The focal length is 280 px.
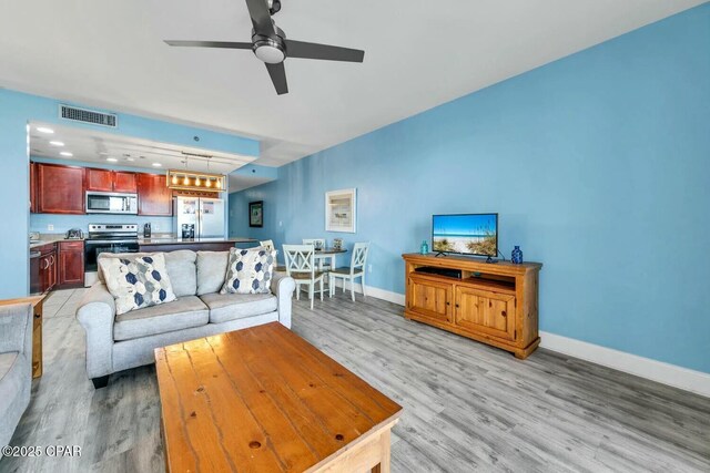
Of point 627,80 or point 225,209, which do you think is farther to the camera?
point 225,209

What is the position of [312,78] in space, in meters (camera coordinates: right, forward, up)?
(-0.46, 2.98, 1.70)

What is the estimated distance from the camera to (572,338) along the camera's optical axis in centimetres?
264

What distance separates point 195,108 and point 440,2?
3.24 meters

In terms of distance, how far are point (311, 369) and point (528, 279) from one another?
222 cm

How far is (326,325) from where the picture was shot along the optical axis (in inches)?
133

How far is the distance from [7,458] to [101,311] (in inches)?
33.0

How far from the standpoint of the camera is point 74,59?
2.65 metres

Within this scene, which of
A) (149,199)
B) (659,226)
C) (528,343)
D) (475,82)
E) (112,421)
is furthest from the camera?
(149,199)

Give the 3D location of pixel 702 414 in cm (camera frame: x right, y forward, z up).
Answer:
(228, 182, -117)

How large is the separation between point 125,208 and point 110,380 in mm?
4978

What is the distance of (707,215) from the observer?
2.04 meters

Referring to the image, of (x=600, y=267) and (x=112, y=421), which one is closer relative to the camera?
(x=112, y=421)

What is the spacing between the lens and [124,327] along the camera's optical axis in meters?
2.14

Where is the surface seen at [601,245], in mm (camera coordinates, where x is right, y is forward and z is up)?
(2216, 2494, -80)

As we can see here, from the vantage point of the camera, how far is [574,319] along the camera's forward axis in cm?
264

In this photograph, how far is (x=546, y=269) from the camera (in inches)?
111

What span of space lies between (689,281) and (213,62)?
4443 mm

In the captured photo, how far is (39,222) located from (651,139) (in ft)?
29.0

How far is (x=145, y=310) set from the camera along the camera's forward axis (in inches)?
92.3

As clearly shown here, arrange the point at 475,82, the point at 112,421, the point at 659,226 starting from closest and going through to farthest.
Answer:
the point at 112,421 → the point at 659,226 → the point at 475,82

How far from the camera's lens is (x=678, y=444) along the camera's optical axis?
1585 mm

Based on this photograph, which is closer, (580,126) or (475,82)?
(580,126)
